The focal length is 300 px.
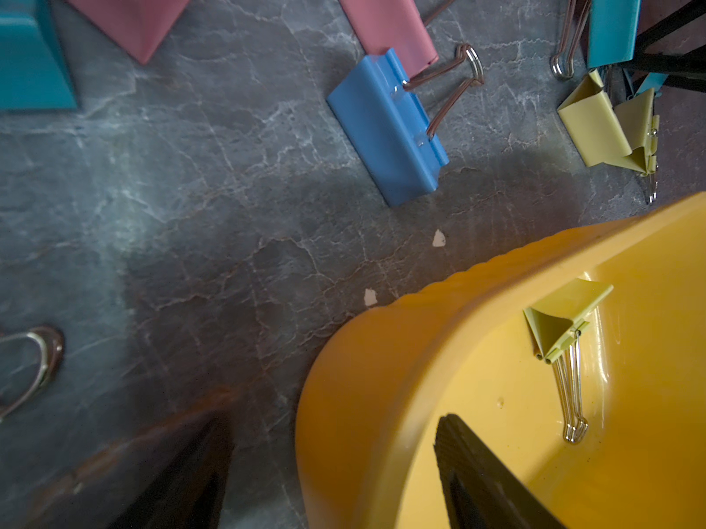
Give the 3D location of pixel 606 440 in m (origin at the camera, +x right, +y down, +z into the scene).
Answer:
(0.169, 0.110, 0.211)

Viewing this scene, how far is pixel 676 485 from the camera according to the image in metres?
0.183

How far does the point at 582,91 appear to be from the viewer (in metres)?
0.213

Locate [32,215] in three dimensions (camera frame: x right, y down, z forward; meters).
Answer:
(-0.085, -0.012, 0.073)

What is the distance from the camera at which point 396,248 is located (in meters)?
0.136

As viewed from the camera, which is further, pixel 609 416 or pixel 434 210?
pixel 609 416

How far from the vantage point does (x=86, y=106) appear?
0.079m

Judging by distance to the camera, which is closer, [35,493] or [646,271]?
[35,493]

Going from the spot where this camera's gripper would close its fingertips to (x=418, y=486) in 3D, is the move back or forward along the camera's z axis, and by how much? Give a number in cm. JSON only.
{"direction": "forward", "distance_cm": 4.2}

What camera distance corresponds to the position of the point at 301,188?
11.3 centimetres

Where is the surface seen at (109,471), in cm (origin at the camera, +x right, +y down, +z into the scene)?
(-7.0, 5.5, 8.1)

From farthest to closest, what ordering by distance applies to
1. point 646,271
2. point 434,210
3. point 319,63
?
point 646,271
point 434,210
point 319,63

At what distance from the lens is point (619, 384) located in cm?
21.7

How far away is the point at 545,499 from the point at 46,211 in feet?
0.856

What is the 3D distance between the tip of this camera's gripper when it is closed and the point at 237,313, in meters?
0.048

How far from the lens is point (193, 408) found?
0.302 feet

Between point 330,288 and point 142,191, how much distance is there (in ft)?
0.231

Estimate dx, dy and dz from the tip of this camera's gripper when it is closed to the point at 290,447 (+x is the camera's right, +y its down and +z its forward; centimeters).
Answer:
(-1.7, 1.3, 1.3)

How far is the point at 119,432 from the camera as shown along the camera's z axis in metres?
0.082

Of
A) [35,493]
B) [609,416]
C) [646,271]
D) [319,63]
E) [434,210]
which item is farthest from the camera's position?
[609,416]

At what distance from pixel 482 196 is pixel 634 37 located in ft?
0.589

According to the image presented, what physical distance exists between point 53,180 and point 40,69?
0.083 ft

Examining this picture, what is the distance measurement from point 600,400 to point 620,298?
2.71 inches

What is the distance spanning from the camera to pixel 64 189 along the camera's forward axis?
77 mm

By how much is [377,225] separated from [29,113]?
0.115 m

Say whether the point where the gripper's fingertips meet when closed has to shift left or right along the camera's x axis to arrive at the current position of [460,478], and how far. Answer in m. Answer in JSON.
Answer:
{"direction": "right", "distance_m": 0.035}

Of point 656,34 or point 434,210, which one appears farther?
point 656,34
